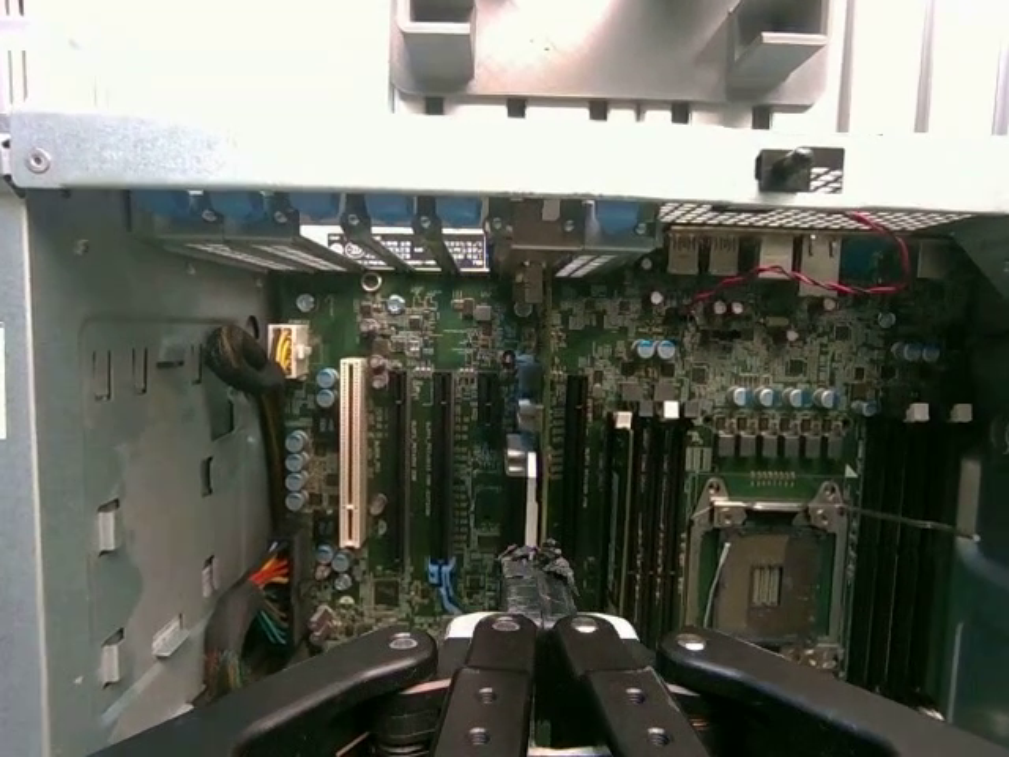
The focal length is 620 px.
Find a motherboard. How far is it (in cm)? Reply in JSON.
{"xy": [659, 417], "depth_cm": 28.0}
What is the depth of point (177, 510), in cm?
21.1
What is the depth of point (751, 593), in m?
0.298
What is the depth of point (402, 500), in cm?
28.5
